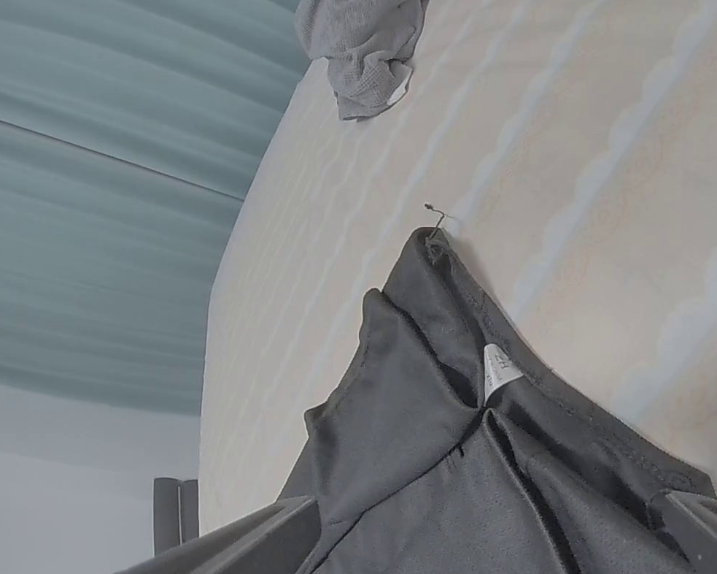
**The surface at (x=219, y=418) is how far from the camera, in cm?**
It's roughly 81.6 cm from the lens.

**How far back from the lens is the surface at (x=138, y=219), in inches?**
Roughly 66.3 in from the viewpoint.

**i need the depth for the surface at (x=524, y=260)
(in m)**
That's 0.170 m.

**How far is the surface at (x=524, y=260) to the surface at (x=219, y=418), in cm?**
roughly 81.0 cm

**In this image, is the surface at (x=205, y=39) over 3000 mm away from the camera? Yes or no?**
no

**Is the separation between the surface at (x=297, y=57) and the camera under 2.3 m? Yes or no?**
yes

